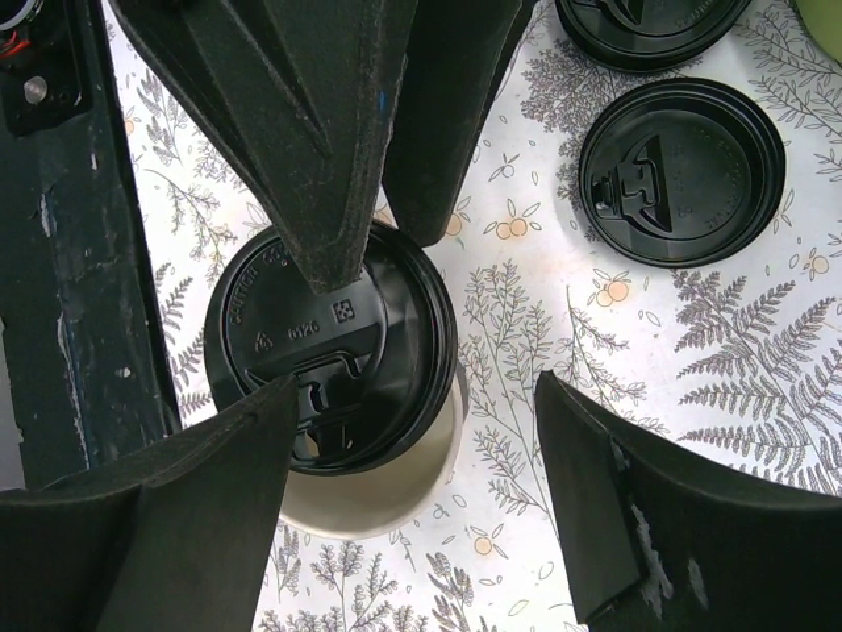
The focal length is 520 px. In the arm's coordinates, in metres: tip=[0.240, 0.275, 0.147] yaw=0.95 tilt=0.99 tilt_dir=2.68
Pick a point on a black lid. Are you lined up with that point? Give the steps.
Black lid: at (366, 348)
Spot straight below the gripper: (425, 387)
Offset right in the picture ≈ -0.017 m
Offset up in the picture ≈ 0.012 m
Picture right, in the arm's axes = (cos(yaw), sin(yaw)) = (cos(0.95), sin(0.95)) = (0.582, 0.813)
Picture up, in the arm's axes = (-sin(yaw), cos(yaw)) = (-0.813, 0.582)
Move = offset right * picture right + offset up * picture up = -0.017 * (0.582, 0.813) + 0.012 * (-0.813, 0.582) = (-0.020, -0.007) m
Target = tip + move = (0.240, 0.275) + (-0.020, -0.007) = (0.220, 0.268) m
Length of the move = sqrt((-0.020)^2 + (-0.007)^2) = 0.021 m
Lined up (within 0.02 m)? 0.021 >= 0.02, so no
